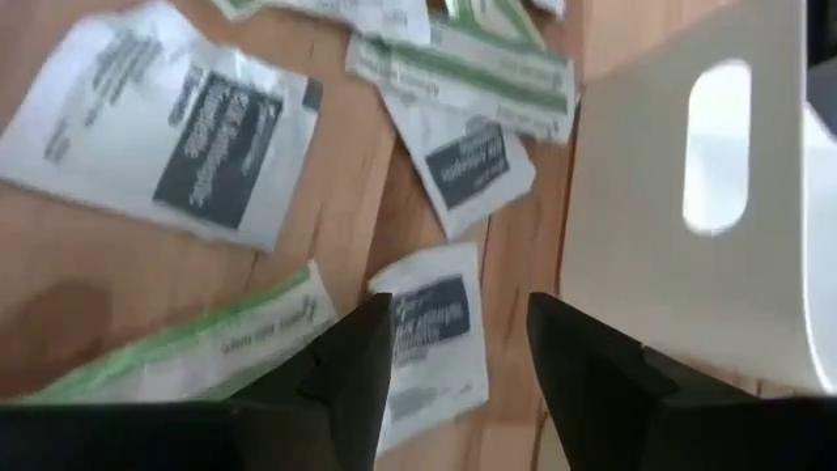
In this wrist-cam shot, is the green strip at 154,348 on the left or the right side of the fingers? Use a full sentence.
Relative to the end effector, the green strip at 154,348 falls on the left.
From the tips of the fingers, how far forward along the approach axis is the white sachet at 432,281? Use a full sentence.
Along where the gripper points, the separation between its tips and the white sachet at 432,281 is 27 millimeters.
